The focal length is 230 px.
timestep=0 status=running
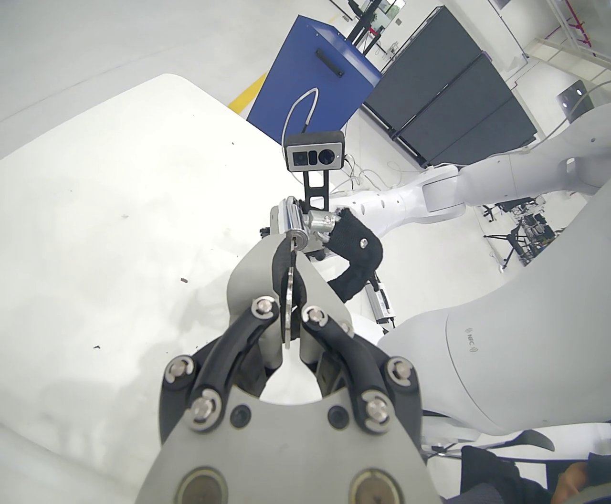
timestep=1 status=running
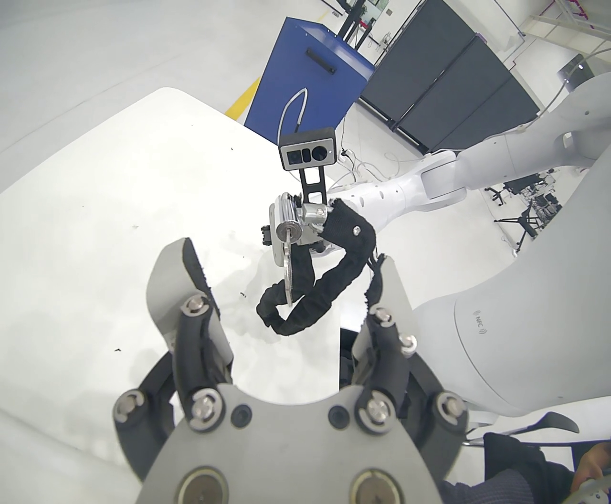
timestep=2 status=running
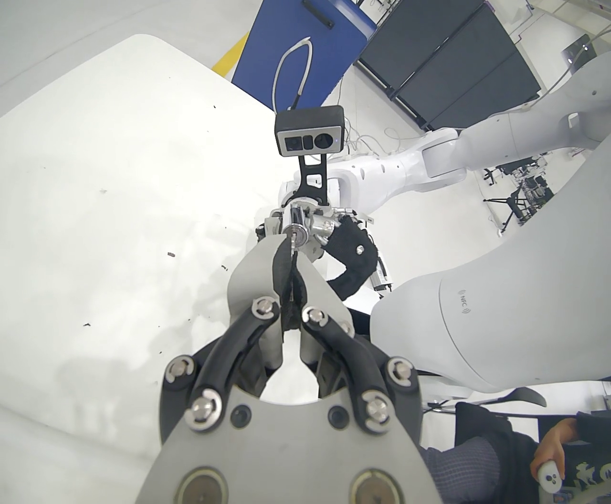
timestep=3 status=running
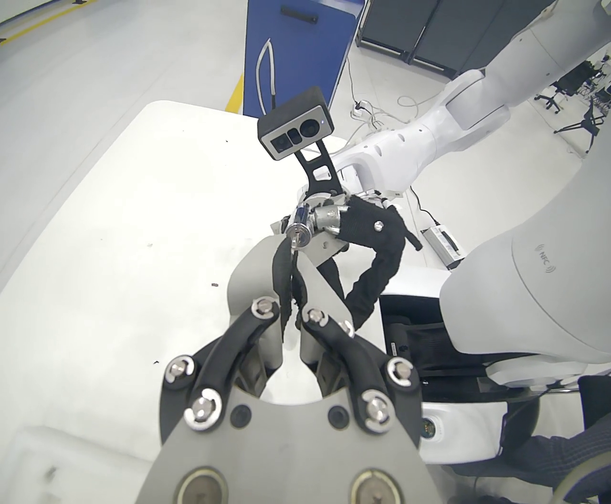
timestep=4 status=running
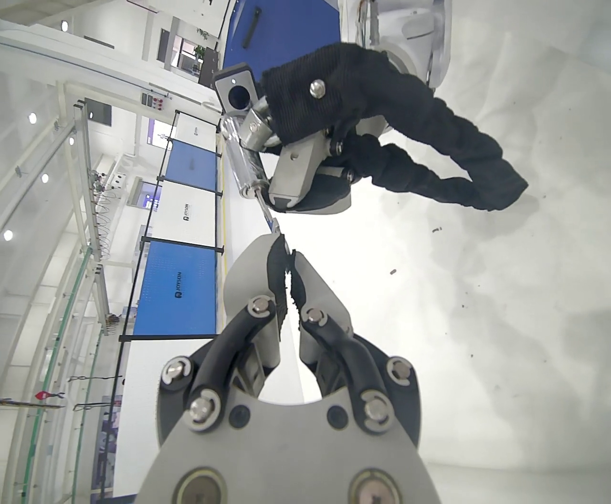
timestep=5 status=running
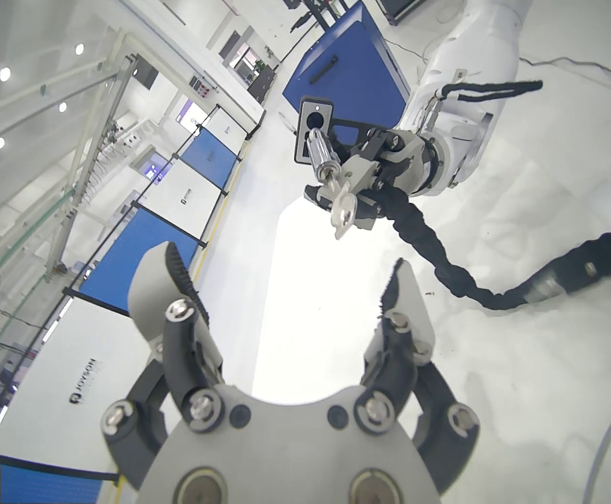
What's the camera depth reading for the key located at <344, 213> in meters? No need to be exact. 0.15 m
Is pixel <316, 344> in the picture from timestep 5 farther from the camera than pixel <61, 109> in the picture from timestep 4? no
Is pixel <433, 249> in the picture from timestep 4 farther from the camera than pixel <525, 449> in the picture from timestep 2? no
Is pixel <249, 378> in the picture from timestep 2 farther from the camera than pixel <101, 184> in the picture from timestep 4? no
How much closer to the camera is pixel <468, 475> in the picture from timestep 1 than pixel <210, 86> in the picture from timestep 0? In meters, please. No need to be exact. 0.51 m
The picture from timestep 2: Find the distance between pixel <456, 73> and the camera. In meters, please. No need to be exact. 3.01 m
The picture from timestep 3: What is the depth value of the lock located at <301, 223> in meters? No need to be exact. 0.15 m
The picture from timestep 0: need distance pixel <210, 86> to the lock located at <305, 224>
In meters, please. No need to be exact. 2.14 m
